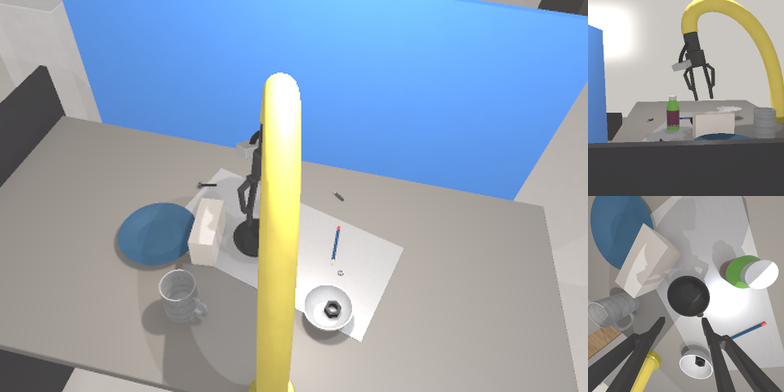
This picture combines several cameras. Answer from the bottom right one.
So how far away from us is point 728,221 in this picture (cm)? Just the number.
17.2
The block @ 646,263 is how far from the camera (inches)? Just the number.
6.0
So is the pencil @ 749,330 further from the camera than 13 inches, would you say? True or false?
false
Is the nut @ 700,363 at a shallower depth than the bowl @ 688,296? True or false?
false
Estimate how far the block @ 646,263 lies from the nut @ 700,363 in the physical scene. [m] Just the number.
0.354
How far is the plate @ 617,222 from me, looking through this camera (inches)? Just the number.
8.8
